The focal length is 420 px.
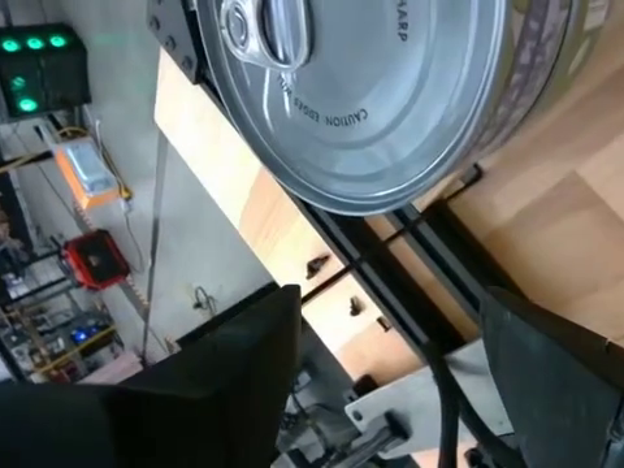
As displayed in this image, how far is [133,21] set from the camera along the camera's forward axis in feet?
7.126

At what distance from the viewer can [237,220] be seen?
379 millimetres

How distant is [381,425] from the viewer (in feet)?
0.989

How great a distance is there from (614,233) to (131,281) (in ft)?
14.218

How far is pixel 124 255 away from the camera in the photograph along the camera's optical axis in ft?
12.720

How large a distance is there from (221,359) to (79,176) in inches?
141.50

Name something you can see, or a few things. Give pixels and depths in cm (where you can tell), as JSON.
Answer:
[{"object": "silver-topped tin", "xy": [356, 90]}, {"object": "black frame rail", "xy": [445, 247], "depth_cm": 19.6}]

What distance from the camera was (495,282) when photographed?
0.655 ft

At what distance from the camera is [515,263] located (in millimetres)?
199

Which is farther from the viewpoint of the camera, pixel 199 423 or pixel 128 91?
pixel 128 91

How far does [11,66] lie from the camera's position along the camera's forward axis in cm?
262.5

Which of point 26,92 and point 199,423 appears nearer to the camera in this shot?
point 199,423

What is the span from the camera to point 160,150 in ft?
8.264

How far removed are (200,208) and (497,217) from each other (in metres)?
2.360

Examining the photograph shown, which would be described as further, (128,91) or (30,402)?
(128,91)

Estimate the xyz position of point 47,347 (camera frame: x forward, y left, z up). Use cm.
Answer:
(453.6, 271.5, -117.6)

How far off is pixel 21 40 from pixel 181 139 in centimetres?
291.2

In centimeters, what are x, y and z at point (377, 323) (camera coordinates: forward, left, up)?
(29.4, -4.7, -6.3)
